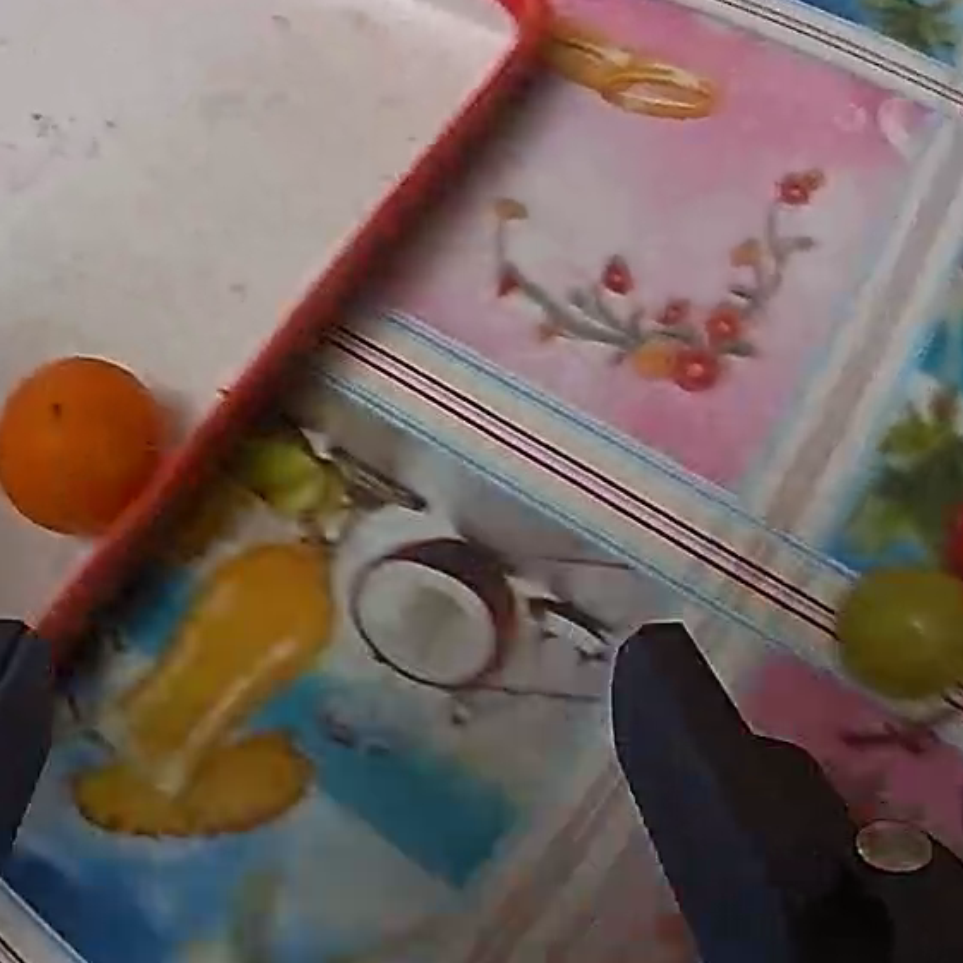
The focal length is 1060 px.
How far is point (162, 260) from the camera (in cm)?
25.1
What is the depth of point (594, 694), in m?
0.186
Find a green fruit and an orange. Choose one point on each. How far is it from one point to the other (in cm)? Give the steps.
Green fruit: at (914, 635), depth ≈ 16.0 cm
Orange: at (74, 433), depth ≈ 20.1 cm
Offset in the image plane ≈ 15.5 cm
Depth offset = 20.1 - 16.0 = 4.1 cm
Distance = sqrt(offset in the image plane^2 + depth offset^2) = sqrt(15.5^2 + 4.1^2) = 16.0 cm
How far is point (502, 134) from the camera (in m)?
0.262
